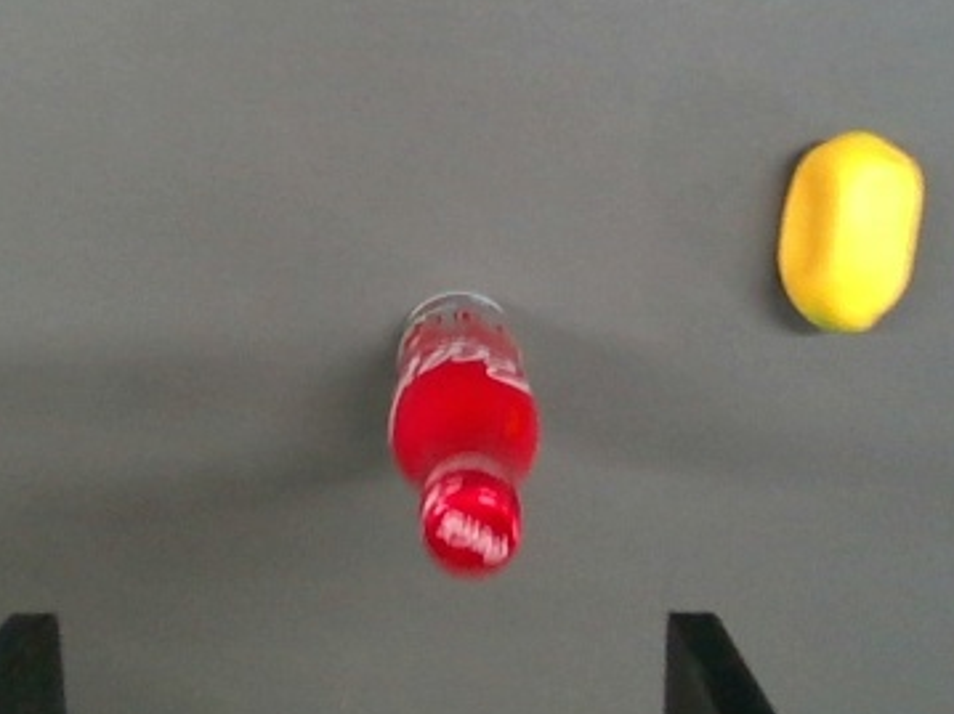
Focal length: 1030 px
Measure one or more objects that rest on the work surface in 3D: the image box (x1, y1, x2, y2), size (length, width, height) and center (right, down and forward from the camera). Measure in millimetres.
- red soda bottle: [388, 292, 539, 573]; [44, 39, 194]; [-7, 11, 363] mm
- yellow lemon: [779, 130, 925, 332]; [80, 46, 45]; [151, -54, 434] mm

